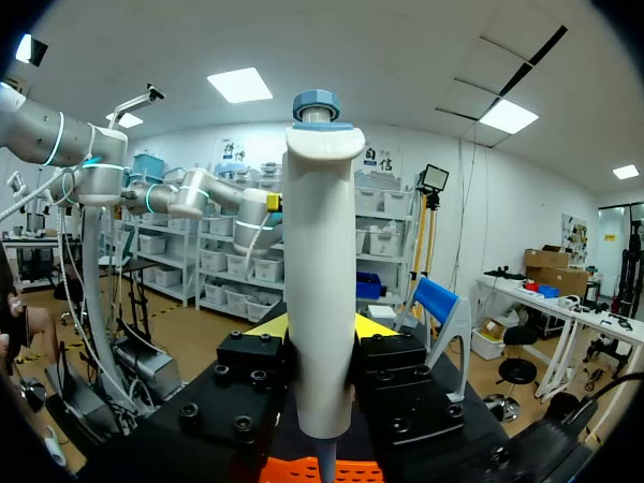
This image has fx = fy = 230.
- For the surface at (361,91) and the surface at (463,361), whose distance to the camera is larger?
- the surface at (361,91)
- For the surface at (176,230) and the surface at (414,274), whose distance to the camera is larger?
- the surface at (176,230)
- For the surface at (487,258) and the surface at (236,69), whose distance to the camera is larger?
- the surface at (487,258)
